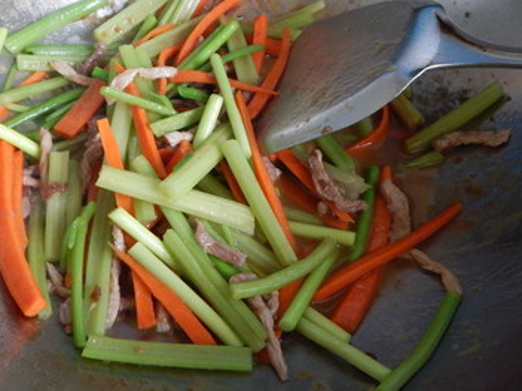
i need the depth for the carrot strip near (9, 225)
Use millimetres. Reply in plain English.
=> Looks like 308 mm.
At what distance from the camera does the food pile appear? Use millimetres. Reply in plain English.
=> 318 mm or so.
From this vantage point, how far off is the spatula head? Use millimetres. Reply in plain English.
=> Roughly 324 mm.
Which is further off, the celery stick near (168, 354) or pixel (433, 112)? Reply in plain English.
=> Pixel (433, 112) is the farther one.
